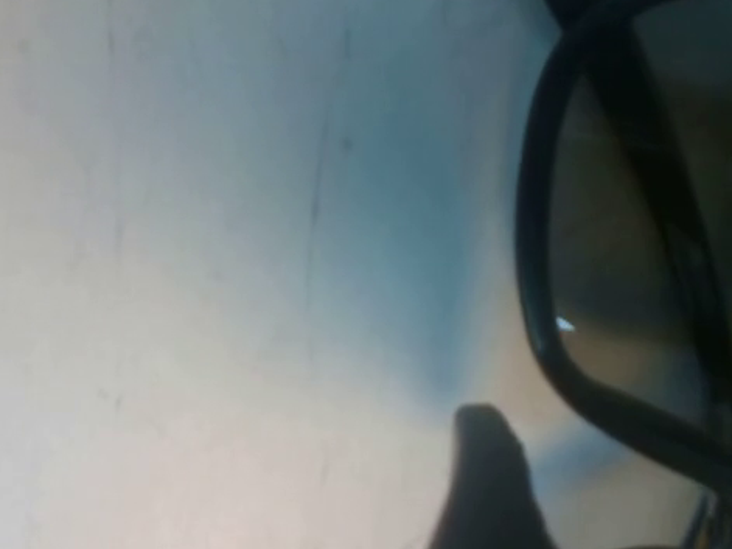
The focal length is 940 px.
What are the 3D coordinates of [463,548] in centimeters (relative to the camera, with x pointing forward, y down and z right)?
(8.6, 2.5, 0.9)

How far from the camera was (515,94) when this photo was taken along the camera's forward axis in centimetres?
13.1

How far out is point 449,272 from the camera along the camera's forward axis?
0.451 feet

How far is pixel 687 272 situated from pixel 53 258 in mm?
89

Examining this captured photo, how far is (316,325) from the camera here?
0.449 ft

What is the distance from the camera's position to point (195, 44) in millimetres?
125

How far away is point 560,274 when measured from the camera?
13.6cm

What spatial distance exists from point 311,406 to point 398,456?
0.052ft

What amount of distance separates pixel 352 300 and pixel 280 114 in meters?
0.029

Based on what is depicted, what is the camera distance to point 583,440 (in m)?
0.143

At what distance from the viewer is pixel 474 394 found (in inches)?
5.61

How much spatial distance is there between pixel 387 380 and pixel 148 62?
0.056 meters

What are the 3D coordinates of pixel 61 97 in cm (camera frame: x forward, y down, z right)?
(12.5, -2.3, -4.0)

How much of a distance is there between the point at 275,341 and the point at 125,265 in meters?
0.024

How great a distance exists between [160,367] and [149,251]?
1.7 cm

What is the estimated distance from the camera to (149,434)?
0.138 meters

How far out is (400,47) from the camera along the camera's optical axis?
12.9 cm

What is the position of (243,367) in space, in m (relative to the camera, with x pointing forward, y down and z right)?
(0.137, 0.014, -0.018)
